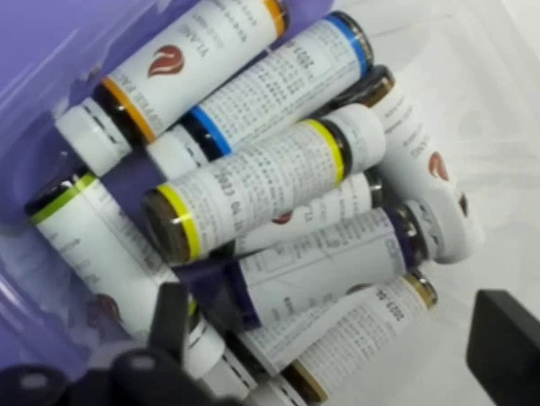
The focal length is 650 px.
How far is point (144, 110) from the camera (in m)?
0.20
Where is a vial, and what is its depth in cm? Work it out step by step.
Position in the image: (232, 24)
Edges: (150, 39), (199, 99)
Size in pixels = sqrt((199 - 150)**2 + (99 - 39)**2) = 77 px
Actual size ~ 2.3 cm
Depth = focal length * actual size / size in pixels = 650 * 2.3 / 77 = 19.4 cm
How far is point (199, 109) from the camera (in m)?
0.20
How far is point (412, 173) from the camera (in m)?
0.23
